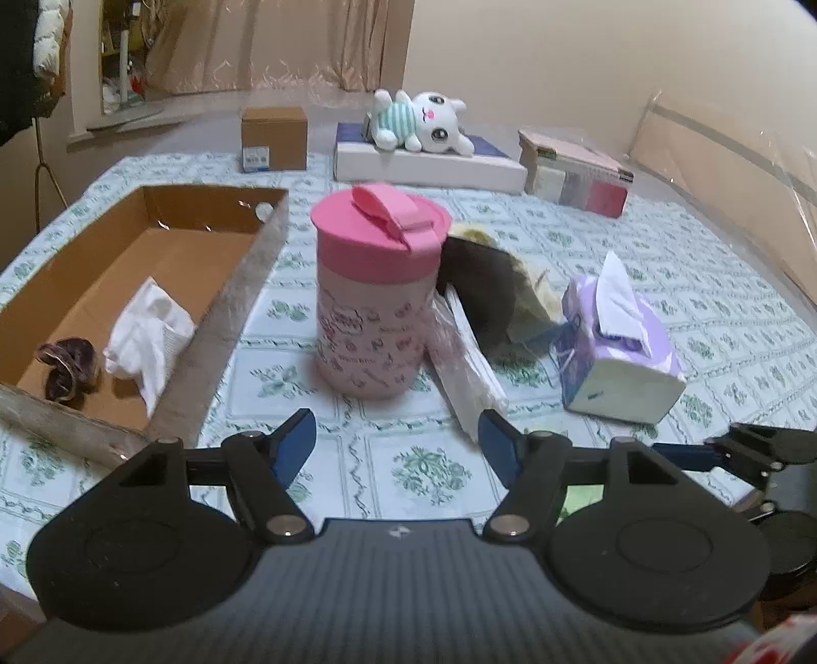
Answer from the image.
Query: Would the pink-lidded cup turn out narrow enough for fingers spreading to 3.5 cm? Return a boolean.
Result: False
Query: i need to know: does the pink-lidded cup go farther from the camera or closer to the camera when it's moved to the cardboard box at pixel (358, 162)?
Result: farther
